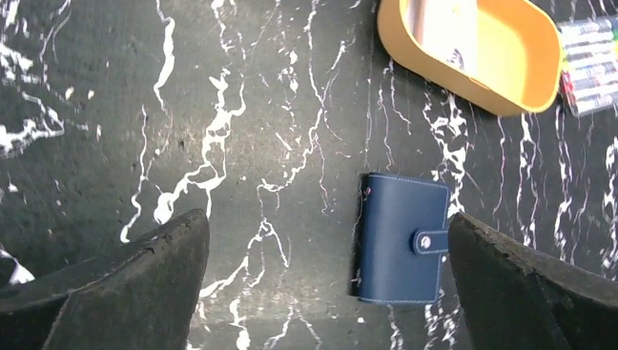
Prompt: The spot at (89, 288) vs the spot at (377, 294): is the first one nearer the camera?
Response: yes

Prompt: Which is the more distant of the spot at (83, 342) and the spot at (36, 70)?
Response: the spot at (36, 70)

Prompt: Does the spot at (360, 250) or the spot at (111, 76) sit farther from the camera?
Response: the spot at (360, 250)

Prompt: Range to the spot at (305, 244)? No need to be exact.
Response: 13 inches

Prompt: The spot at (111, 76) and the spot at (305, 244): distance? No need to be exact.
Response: 7 inches

